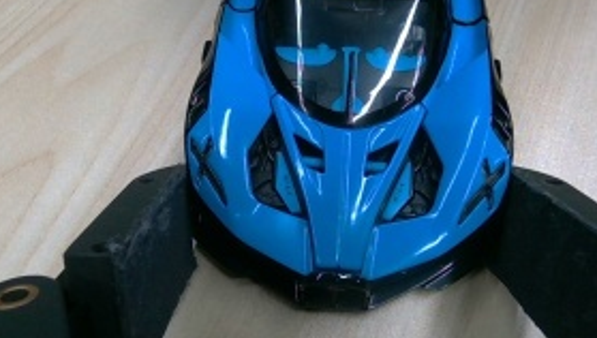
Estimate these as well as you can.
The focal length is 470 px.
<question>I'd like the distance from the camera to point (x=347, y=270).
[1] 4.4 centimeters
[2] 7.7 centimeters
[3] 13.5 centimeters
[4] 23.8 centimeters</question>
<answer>[2] 7.7 centimeters</answer>
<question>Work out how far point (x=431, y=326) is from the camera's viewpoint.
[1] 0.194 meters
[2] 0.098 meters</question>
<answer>[2] 0.098 meters</answer>
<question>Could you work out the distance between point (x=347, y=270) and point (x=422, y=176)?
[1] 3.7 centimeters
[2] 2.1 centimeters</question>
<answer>[2] 2.1 centimeters</answer>
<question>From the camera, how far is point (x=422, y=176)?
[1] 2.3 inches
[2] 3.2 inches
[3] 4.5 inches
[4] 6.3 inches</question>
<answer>[2] 3.2 inches</answer>
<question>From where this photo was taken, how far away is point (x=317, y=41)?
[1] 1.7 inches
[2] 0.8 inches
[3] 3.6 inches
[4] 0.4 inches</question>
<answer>[3] 3.6 inches</answer>
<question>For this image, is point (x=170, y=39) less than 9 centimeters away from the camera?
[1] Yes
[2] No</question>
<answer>[2] No</answer>
